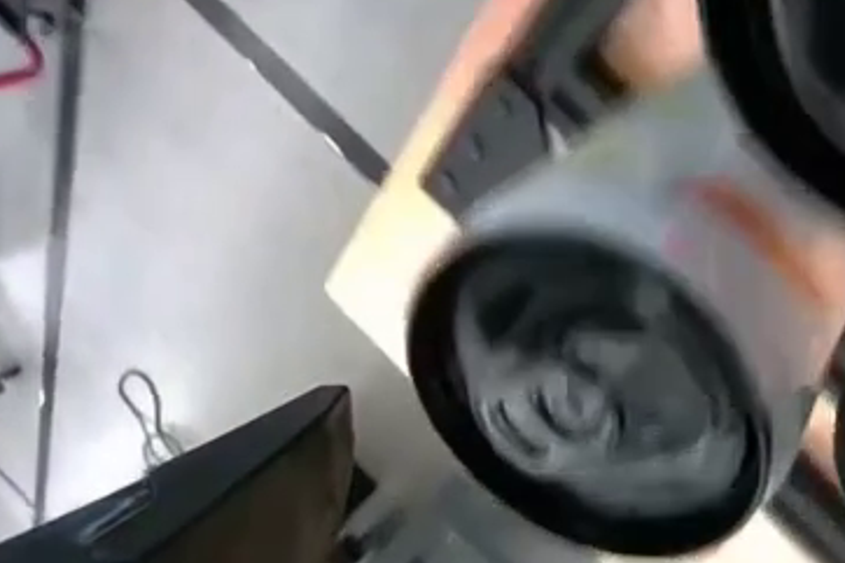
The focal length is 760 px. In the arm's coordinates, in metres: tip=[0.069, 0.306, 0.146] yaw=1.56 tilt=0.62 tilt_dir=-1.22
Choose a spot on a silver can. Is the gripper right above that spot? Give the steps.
Silver can: pixel (598, 386)
Where the gripper would land: (603, 413)
Error right in the picture ≈ -0.002 m
Error up in the picture ≈ 0.004 m
Picture right, in the arm's axes = (cos(yaw), sin(yaw)) = (cos(1.56), sin(1.56)) = (0.011, 1.000)
Picture up, in the arm's axes = (-sin(yaw), cos(yaw)) = (-1.000, 0.011)
Move = error right × picture right + error up × picture up = -0.002 × (0.011, 1.000) + 0.004 × (-1.000, 0.011) = (-0.004, -0.002) m
New position = tip + move = (0.069, 0.306) + (-0.004, -0.002) = (0.065, 0.304) m
Length of the move = √((-0.004)² + (-0.002)²) = 0.004 m
Lined up (within 0.02 m)? 0.004 < 0.02, so yes
